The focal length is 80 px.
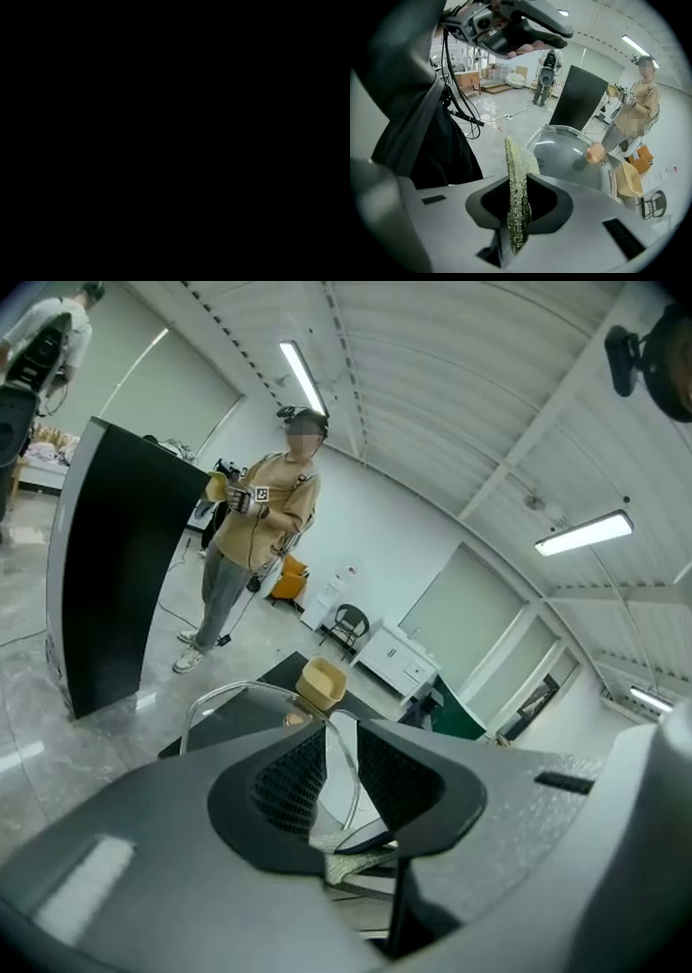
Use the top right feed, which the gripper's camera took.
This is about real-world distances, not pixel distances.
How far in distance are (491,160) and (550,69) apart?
238.7cm

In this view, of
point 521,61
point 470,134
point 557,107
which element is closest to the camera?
point 557,107

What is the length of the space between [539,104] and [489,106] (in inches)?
60.83

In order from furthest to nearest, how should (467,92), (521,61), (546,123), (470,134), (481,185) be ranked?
(521,61) → (467,92) → (546,123) → (470,134) → (481,185)

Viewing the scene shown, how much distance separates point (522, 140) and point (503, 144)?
310 millimetres

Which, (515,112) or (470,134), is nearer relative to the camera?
(470,134)

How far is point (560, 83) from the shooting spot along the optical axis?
10.154 feet

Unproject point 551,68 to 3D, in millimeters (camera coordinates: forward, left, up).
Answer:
(1616, -773, 1673)

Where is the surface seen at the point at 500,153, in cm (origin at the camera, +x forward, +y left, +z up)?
(105.2, 27.3, -26.2)

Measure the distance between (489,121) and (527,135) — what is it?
778 millimetres

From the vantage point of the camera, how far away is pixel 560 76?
288.7 centimetres

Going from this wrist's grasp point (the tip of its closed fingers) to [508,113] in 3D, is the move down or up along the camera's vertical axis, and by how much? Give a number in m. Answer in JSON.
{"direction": "up", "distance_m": 0.539}

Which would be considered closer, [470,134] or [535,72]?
[470,134]

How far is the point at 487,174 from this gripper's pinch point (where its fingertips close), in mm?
909

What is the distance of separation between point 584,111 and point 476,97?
2.688 m

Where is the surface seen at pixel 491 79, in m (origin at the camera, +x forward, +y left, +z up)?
(3.220, 1.400, 2.585)

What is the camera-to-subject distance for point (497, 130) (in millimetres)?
1352

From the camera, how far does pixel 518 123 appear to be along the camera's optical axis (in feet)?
5.240

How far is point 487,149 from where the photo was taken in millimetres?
1057

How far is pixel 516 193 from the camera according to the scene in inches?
3.32

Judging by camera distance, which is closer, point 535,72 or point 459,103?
point 459,103

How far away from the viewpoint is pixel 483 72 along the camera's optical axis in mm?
3250

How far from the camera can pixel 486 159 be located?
37.70 inches

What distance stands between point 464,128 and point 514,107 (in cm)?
131.4

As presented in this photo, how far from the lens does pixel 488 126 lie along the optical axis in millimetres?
1381

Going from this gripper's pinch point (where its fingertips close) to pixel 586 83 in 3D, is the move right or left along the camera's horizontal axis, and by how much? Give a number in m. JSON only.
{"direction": "right", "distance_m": 0.556}

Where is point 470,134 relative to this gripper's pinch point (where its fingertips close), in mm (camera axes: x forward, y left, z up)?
(1077, 818, 51)
